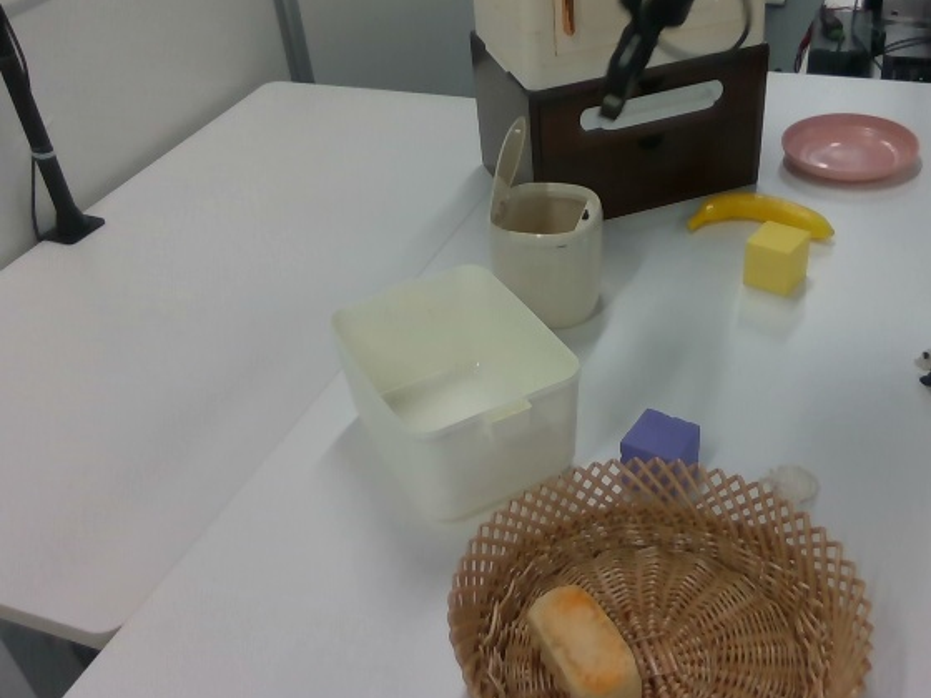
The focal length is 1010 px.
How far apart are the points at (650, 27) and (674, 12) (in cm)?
2.7
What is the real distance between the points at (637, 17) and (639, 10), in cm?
0.7
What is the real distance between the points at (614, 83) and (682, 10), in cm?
10.3
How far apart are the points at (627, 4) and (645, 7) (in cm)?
2.2
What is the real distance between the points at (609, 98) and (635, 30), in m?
0.092
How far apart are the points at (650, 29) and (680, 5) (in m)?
0.037
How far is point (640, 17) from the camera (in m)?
1.008
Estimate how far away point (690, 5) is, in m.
1.013
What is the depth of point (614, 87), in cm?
106.1
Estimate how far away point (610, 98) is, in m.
1.090
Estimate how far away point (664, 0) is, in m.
0.991
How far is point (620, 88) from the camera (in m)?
1.061
